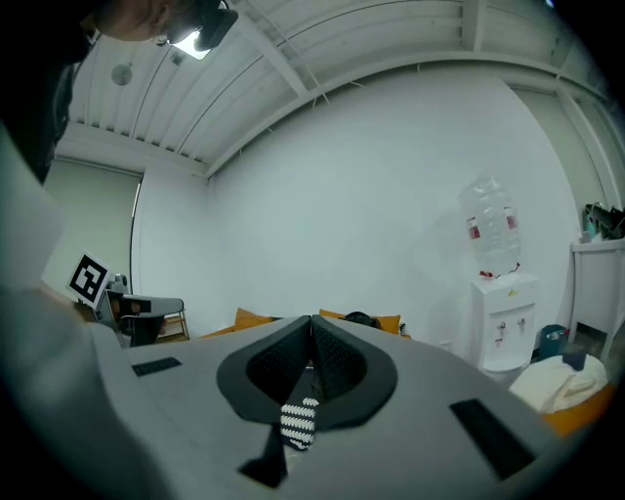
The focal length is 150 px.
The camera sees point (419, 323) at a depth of 75.4 cm.
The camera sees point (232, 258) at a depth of 163.0 cm.
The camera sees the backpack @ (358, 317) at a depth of 71.7 cm.
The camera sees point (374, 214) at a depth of 93.9 cm.
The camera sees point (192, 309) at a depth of 153.3 cm.
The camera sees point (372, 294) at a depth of 91.1 cm.
